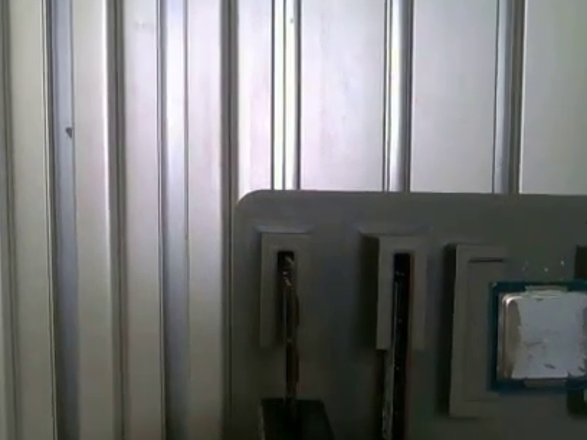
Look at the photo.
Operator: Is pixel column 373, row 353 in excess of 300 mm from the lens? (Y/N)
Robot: N
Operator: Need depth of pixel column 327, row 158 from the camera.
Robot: roughly 203 mm
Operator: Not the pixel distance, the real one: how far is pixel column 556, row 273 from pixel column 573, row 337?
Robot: roughly 22 mm
